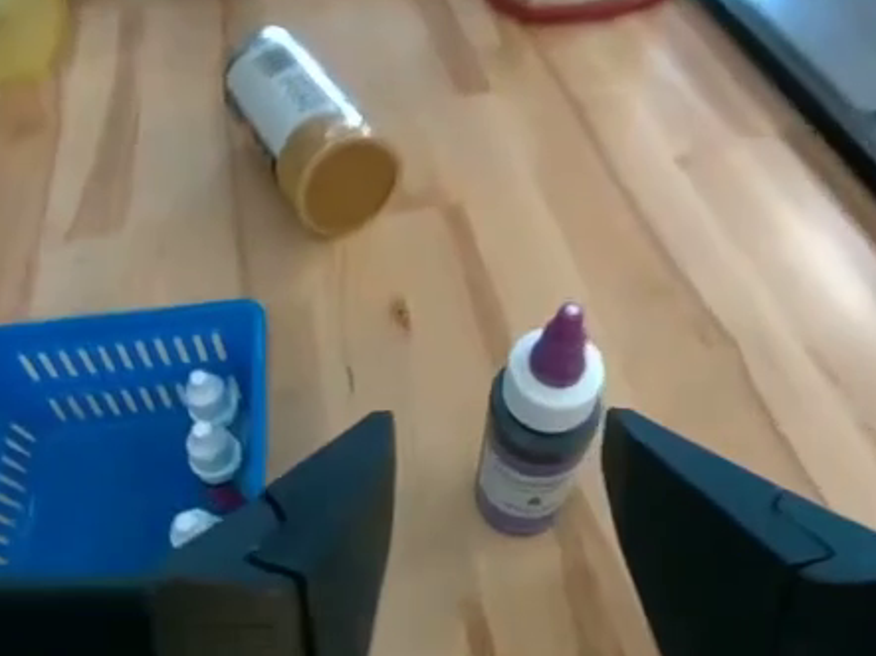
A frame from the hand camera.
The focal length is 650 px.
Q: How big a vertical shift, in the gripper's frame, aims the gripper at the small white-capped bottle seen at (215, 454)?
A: 59 mm down.
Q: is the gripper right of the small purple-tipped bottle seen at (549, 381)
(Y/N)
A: N.
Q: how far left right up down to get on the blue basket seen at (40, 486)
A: 173 mm to the left; 88 mm down.
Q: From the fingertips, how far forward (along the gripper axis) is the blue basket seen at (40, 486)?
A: 120 mm.
